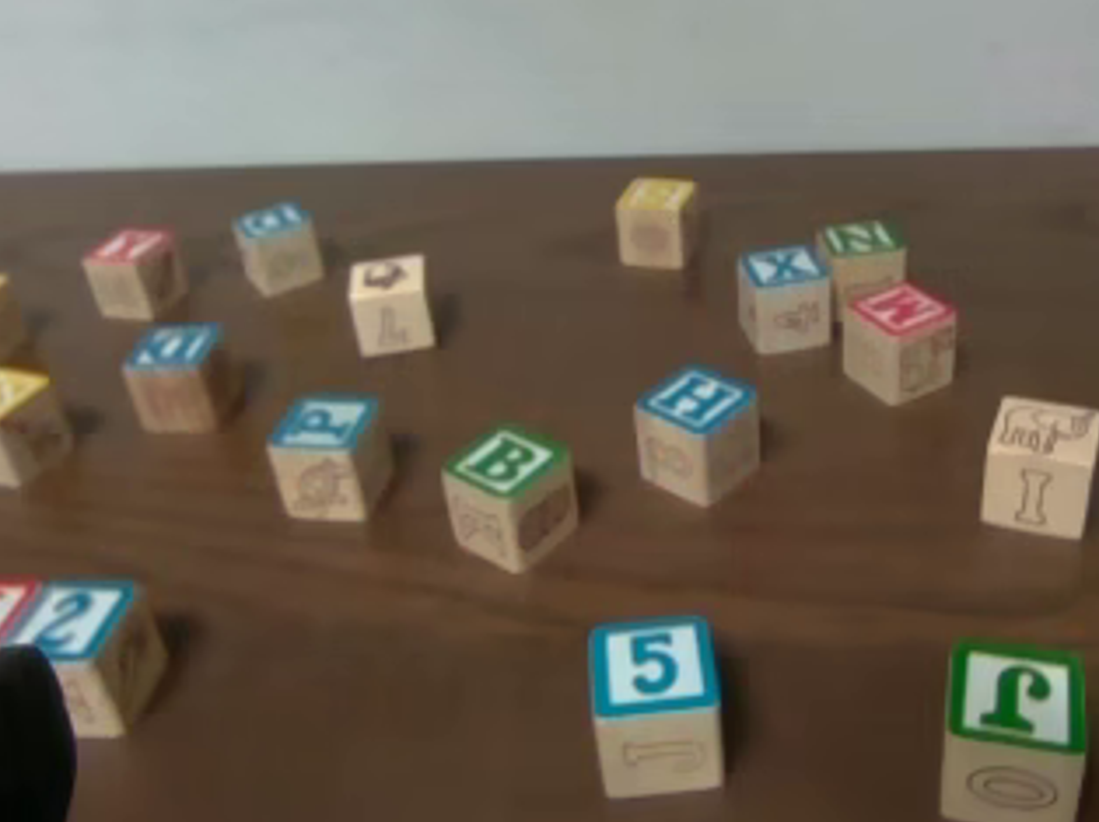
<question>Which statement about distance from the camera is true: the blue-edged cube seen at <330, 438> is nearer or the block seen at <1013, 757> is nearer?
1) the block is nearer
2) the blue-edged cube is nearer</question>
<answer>1)</answer>
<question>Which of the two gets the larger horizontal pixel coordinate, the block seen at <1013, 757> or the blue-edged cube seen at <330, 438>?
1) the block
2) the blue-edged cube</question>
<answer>1)</answer>
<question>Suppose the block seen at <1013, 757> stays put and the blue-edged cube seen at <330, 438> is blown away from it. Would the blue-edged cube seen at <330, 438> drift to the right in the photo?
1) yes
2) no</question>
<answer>2)</answer>
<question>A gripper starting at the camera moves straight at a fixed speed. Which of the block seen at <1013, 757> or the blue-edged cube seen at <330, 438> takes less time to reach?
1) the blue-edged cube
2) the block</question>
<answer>2)</answer>
